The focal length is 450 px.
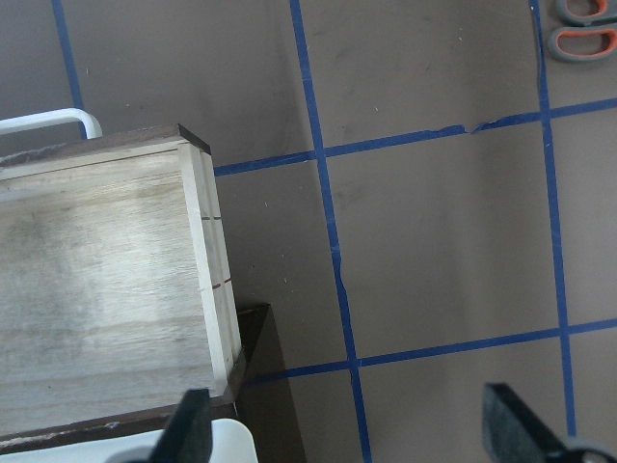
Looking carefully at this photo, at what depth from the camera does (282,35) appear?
1.497 feet

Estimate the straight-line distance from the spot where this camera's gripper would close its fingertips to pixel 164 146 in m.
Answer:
0.235

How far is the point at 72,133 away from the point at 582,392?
2.077 feet

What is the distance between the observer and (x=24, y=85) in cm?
46.9

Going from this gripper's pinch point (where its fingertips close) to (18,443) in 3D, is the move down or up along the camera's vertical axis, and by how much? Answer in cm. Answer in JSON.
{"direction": "down", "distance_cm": 8.3}

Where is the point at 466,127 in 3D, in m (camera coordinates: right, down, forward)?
(0.163, -0.110, 0.467)

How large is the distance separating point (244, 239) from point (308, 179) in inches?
3.77

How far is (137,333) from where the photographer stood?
0.377 m

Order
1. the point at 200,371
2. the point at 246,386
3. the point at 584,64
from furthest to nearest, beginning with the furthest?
the point at 584,64 → the point at 200,371 → the point at 246,386

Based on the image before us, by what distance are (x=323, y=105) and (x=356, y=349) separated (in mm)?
269

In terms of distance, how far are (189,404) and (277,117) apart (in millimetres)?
378

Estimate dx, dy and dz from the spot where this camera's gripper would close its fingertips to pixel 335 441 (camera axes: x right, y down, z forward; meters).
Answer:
(0.018, 0.185, 0.360)

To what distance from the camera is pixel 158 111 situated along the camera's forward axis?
470mm

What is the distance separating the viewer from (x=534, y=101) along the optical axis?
18.17 inches

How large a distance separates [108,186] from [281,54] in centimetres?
21.8

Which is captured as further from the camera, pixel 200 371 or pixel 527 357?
pixel 527 357

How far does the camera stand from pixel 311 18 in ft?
1.487

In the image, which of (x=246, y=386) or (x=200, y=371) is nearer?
(x=246, y=386)

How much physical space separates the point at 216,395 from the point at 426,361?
0.891 ft

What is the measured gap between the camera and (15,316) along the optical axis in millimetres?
381

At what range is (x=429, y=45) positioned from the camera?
1.493ft

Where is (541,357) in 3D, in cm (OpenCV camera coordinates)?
(26.0, 13.9, 50.2)

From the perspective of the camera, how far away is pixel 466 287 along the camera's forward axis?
492 millimetres

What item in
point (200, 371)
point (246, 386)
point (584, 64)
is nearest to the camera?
point (246, 386)

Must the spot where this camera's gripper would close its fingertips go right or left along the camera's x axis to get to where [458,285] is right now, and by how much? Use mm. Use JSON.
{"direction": "right", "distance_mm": 151}

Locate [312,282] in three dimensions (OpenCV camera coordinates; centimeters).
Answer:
(0.3, 5.4, 49.4)

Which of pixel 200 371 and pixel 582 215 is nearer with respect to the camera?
pixel 200 371
